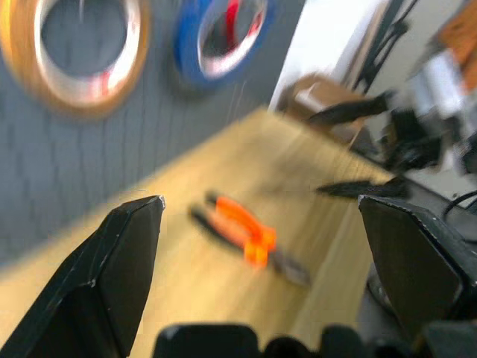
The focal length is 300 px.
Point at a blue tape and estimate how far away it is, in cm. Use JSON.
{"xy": [196, 11], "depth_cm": 26.1}
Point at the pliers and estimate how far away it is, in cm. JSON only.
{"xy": [231, 223], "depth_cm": 33.8}
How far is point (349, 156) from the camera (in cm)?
50.5
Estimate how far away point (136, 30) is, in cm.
23.3
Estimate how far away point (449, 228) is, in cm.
7.3
